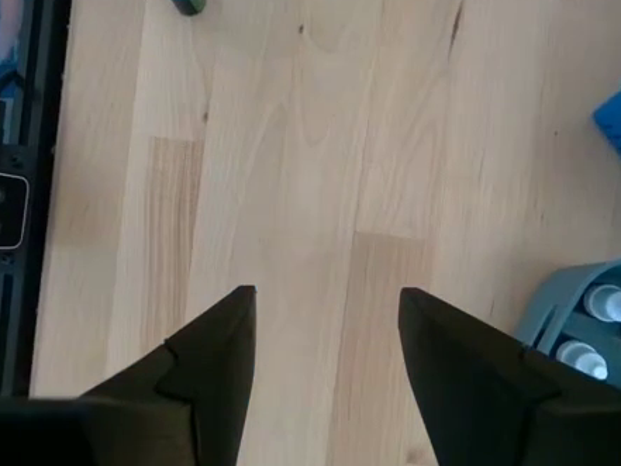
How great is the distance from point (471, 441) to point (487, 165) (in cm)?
21.7

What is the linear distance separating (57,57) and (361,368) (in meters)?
0.267

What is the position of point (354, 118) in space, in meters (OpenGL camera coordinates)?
(0.025, 0.067, -0.268)

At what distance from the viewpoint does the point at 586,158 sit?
26.2 cm

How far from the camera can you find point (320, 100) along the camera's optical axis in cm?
26.8

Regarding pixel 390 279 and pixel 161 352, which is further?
pixel 390 279

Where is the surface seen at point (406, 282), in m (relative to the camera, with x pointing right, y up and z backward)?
(0.055, -0.028, -0.268)

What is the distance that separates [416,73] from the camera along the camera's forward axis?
10.45 inches

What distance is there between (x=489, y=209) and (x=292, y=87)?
0.439 ft

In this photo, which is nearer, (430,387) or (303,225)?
(430,387)

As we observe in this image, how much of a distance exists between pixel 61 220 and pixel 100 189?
1.28 inches

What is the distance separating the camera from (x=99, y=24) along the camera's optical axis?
0.902 feet

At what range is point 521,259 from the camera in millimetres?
265

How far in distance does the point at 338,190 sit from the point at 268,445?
0.521 feet

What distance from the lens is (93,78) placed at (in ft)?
0.905

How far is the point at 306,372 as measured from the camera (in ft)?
0.893

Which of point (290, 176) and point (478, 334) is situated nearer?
point (478, 334)

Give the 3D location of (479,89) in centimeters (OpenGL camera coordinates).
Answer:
(9.6, 8.2, -26.4)

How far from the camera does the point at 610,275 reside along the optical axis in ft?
0.746

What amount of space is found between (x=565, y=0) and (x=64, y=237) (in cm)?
32.7

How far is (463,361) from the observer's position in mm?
76
